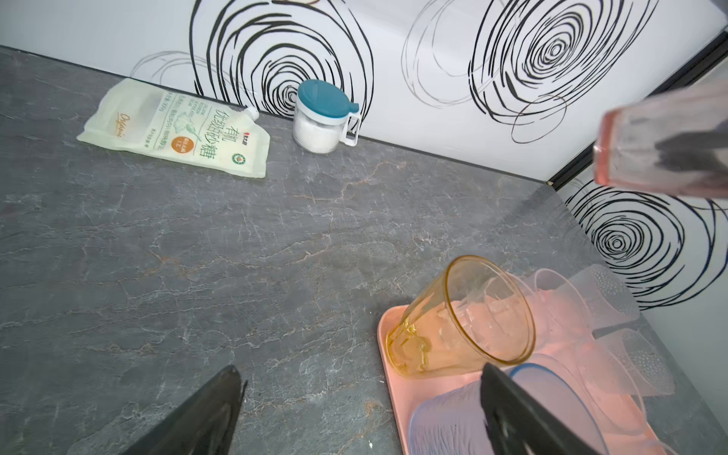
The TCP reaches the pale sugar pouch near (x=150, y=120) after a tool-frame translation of 28 centimeters left, 6 centimeters up and 31 centimeters forward.
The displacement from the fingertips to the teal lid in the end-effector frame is 6 centimeters left, 9 centimeters up and 38 centimeters forward.
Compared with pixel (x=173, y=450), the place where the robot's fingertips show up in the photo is higher.
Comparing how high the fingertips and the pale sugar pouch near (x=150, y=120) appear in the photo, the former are lower.
